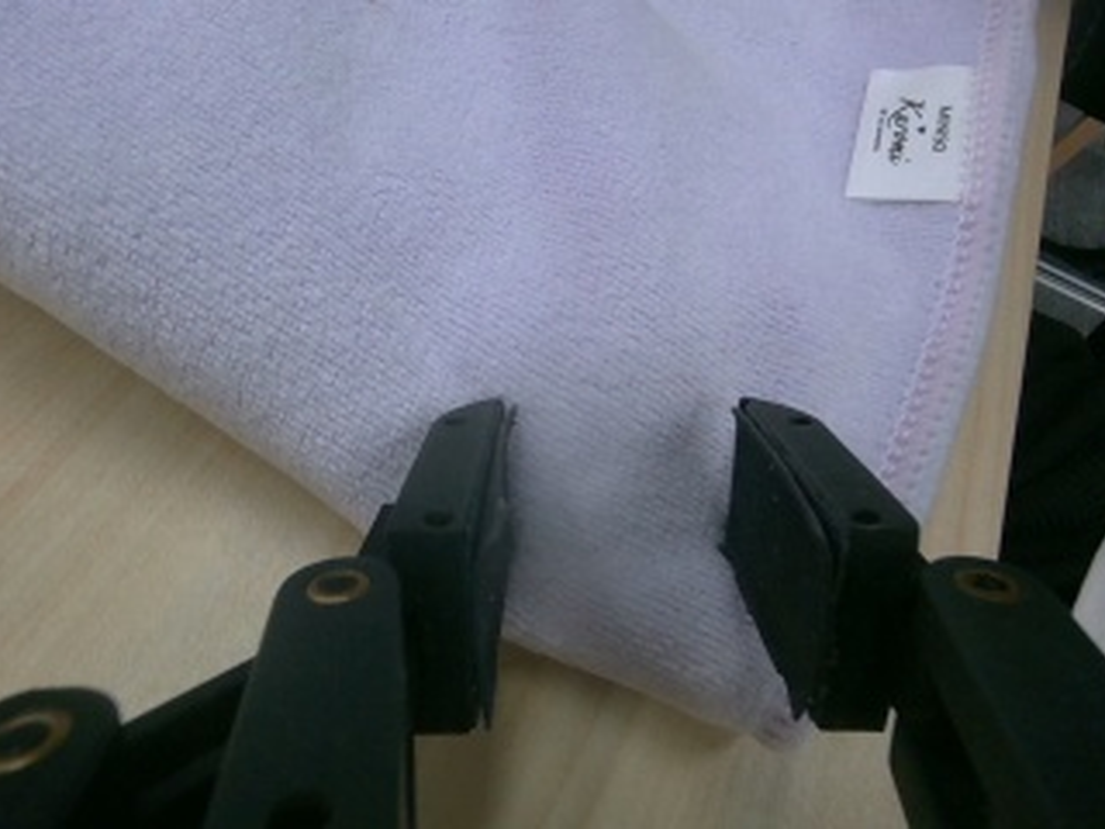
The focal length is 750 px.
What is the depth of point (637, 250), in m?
0.131
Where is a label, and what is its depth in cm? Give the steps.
Position in the image: (892, 167)
Edge pixels: (858, 132), (965, 132)
Apparent size = 965 − 858 = 107 px
Actual size ≈ 2.6 cm
Depth = focal length × actual size ÷ apparent size = 750 × 2.6 ÷ 107 = 18.2 cm
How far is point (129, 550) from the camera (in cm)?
12.1
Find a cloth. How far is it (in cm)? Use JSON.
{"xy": [378, 212], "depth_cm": 11.4}
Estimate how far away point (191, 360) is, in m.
0.100
